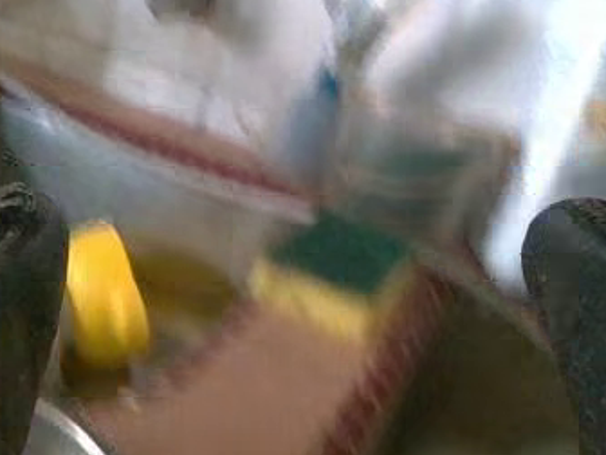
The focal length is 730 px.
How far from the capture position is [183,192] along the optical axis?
1.849ft

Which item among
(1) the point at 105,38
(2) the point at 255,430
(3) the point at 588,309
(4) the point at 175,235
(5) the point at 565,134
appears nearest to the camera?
(3) the point at 588,309

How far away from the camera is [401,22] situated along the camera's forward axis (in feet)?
1.85

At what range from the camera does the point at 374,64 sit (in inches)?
22.85

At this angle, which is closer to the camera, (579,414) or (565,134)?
(579,414)

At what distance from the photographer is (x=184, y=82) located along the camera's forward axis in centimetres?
64.6

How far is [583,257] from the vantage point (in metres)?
0.09

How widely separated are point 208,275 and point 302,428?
0.28m

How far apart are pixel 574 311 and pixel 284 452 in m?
0.22

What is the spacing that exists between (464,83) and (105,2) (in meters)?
0.33

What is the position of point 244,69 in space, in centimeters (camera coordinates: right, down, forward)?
(-5.1, -13.6, 62.2)

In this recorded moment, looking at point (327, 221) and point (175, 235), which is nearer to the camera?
point (327, 221)

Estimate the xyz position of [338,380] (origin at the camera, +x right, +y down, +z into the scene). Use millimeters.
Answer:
(16, 72, 352)

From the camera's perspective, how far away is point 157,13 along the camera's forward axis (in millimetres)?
562

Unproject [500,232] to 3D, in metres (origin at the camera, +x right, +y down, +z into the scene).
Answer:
(0.129, 0.002, 0.498)

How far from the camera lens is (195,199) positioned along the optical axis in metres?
0.56

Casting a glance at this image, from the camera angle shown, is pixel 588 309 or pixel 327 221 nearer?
pixel 588 309

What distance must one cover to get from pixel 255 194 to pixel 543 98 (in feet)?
0.68

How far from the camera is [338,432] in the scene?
1.041 ft

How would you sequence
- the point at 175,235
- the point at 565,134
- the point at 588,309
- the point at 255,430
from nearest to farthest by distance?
the point at 588,309
the point at 255,430
the point at 565,134
the point at 175,235

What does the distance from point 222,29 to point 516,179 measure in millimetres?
281

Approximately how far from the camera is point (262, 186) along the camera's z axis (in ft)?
1.84

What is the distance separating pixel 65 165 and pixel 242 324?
302 mm
